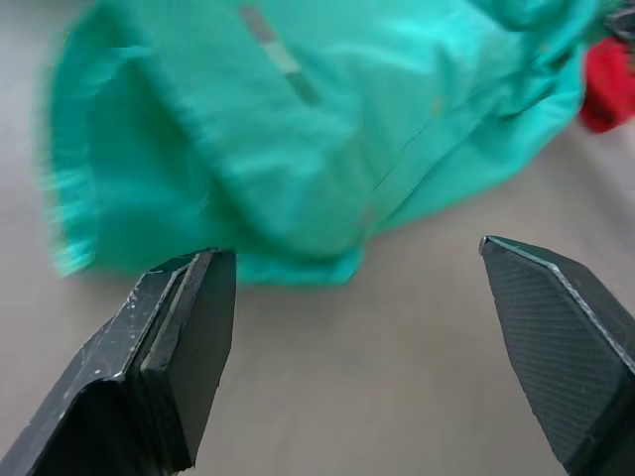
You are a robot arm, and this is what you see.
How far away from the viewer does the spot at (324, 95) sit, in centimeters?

around 12.3 centimeters

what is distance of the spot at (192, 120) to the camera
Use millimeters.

around 90 millimeters

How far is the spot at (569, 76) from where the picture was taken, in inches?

around 9.7 inches

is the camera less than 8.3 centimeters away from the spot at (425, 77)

no

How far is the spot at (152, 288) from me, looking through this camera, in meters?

around 0.069 meters

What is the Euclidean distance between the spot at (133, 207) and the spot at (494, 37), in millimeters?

around 217 millimeters

